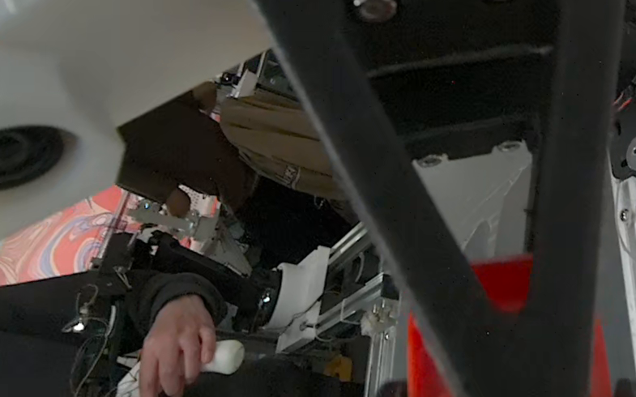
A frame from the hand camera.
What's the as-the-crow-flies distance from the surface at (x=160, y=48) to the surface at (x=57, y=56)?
16 mm.
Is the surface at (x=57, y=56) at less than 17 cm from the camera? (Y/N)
Y.
